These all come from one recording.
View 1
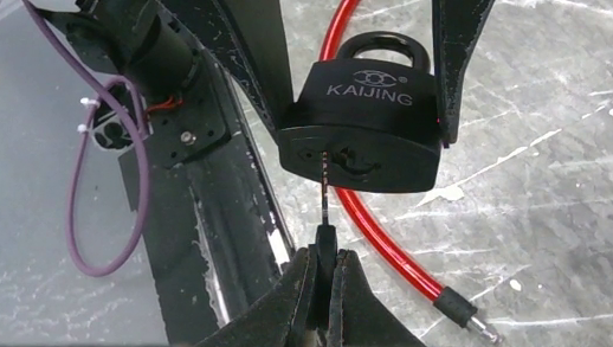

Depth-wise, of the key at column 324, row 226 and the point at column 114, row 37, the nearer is the key at column 324, row 226.
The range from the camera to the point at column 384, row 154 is eighteen centimetres.
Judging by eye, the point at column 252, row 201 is forty-four centimetres from the camera.
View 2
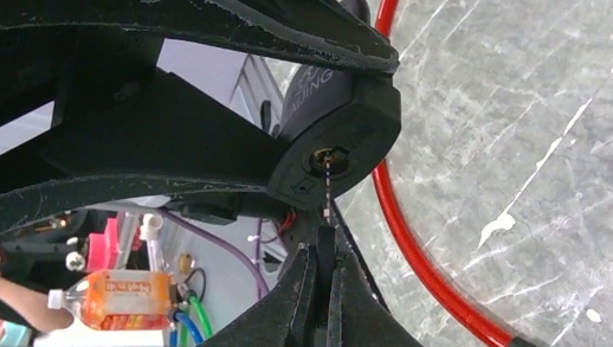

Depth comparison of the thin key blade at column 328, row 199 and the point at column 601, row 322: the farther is the point at column 601, row 322.
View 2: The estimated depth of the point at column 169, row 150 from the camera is nineteen centimetres.
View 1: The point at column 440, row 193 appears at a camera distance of thirty-eight centimetres.
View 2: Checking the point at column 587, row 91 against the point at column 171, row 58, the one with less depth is the point at column 587, row 91.
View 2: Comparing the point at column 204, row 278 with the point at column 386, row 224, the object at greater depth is the point at column 204, row 278.
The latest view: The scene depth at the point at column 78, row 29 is sixteen centimetres.
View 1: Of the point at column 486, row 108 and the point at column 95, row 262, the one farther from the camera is the point at column 95, row 262.
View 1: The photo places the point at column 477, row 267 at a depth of thirty-four centimetres.
